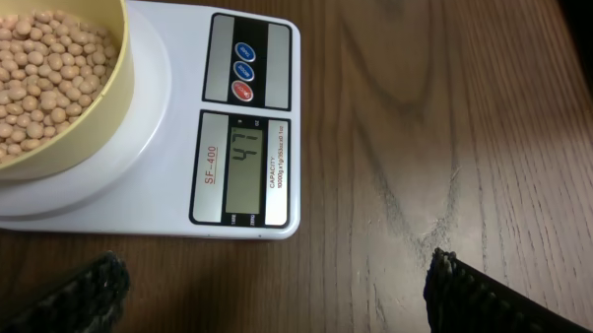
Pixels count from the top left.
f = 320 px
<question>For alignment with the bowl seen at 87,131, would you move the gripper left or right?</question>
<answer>From the hand's current position, the bowl seen at 87,131 is to the left.</answer>
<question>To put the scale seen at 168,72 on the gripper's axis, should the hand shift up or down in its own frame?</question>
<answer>To aim directly at the scale seen at 168,72, the end effector must shift, in its own frame, up.</answer>
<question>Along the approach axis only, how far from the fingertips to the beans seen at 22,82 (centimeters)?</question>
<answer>The along-axis distance from the fingertips to the beans seen at 22,82 works out to 8.9 cm.</answer>
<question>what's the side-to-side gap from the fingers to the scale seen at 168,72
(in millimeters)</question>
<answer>Measured left/right from the fingertips, the scale seen at 168,72 sits 64 mm left.</answer>
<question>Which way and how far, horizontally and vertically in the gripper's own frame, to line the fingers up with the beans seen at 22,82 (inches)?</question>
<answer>The in-plane displacement from the gripper axis to the beans seen at 22,82 amounts to 5.1 in left and 1.5 in up.</answer>
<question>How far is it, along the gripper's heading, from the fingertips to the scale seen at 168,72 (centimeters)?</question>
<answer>Along where the gripper points, the separation between its tips and the scale seen at 168,72 is 11.8 cm.</answer>
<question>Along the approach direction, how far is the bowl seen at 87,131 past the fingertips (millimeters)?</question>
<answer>Moving straight along its axis, the tool tip reaches the level of the bowl seen at 87,131 after 54 mm.</answer>
